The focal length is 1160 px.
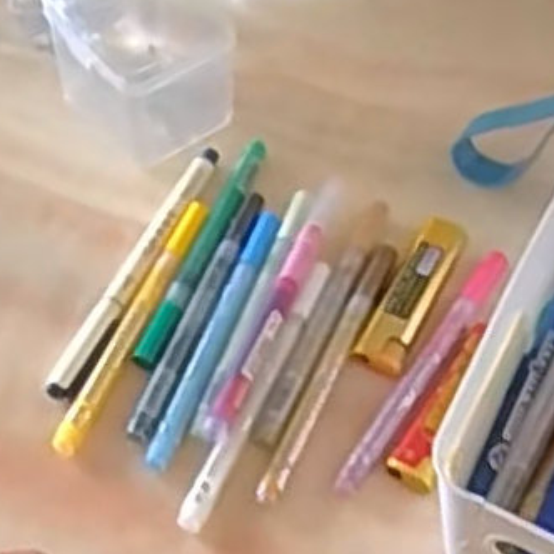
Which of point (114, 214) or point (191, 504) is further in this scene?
point (114, 214)

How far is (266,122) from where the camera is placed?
569mm

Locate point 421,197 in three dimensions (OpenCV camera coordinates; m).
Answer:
(0.066, -0.037, 0.541)

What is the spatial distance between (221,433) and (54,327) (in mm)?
89

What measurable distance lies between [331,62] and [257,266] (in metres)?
0.143

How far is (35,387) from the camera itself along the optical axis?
47.6 centimetres

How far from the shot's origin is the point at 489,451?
1.424ft

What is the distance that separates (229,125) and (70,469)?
0.626ft

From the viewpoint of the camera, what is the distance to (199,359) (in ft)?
1.568

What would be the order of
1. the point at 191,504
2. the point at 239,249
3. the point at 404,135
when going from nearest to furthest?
the point at 191,504 → the point at 239,249 → the point at 404,135

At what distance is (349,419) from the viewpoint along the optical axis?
47.0 centimetres

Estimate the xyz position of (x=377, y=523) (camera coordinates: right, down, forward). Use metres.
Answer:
(0.038, 0.092, 0.448)

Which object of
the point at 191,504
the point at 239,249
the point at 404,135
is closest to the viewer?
the point at 191,504

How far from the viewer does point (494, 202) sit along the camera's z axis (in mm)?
542

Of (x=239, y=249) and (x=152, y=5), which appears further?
(x=152, y=5)

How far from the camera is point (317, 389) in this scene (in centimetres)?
47.5

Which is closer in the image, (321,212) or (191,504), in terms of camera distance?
(191,504)

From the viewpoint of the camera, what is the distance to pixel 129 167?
21.57 inches

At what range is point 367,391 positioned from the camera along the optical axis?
1.572ft

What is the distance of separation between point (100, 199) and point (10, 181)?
0.045m

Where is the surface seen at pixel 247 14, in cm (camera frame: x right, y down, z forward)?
(-1.5, -14.0, 61.2)

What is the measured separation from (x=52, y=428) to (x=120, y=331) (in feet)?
0.161
